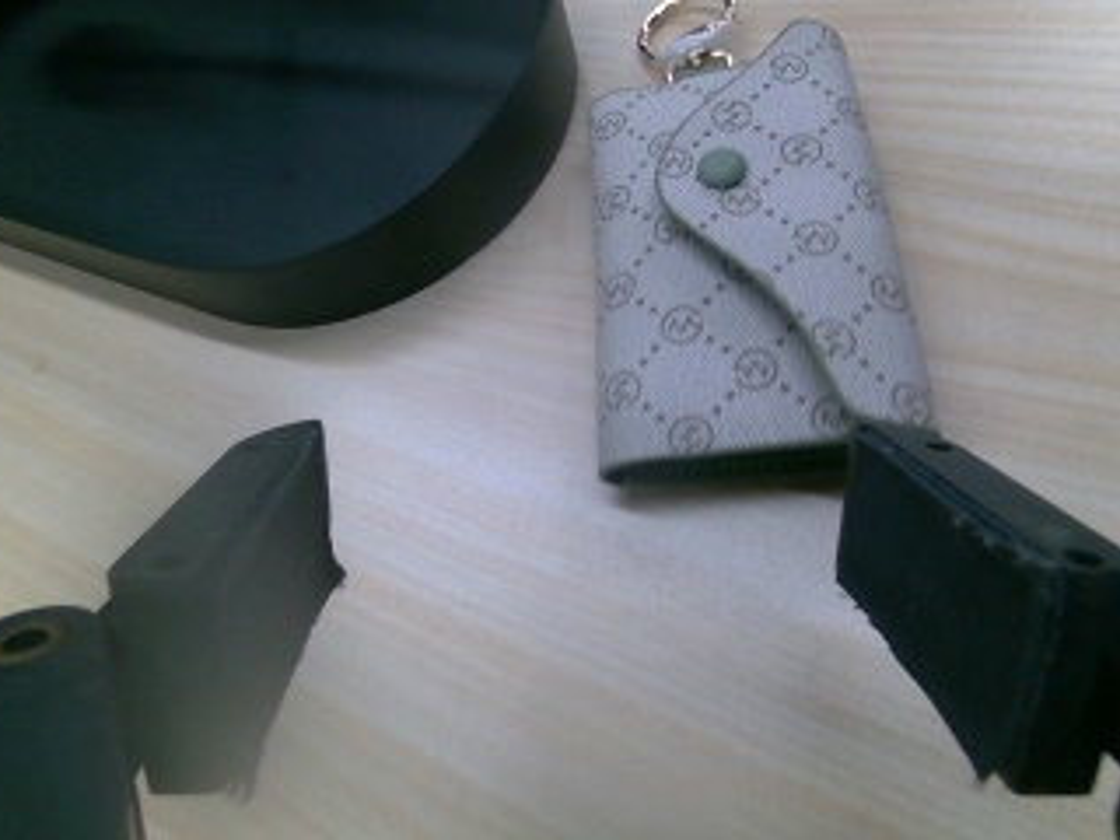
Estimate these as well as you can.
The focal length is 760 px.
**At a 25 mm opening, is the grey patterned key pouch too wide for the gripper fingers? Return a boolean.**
True

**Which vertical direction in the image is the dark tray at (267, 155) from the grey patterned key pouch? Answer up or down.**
Up.

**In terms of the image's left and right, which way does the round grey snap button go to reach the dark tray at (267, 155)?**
Left.

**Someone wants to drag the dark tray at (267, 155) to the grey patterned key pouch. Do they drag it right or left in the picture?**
Right.

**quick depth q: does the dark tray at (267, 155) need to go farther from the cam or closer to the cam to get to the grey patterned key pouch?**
Closer.

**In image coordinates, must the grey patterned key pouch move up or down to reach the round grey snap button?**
Up.

